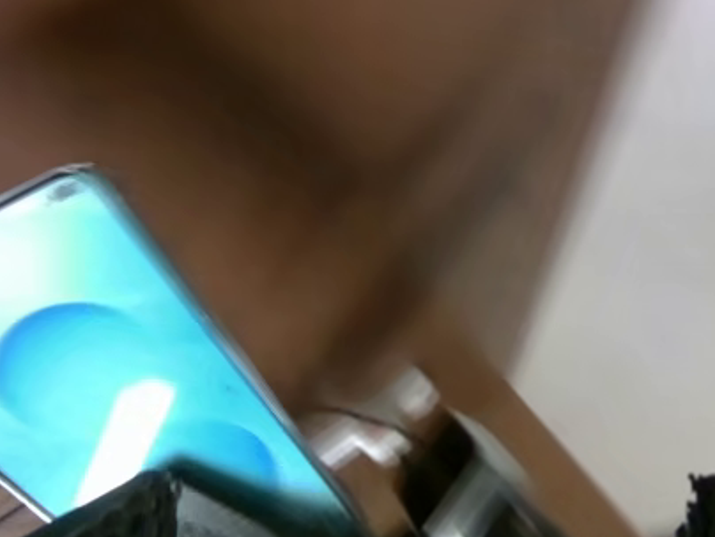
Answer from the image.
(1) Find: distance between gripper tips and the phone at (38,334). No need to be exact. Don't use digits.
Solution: Eleven centimetres.
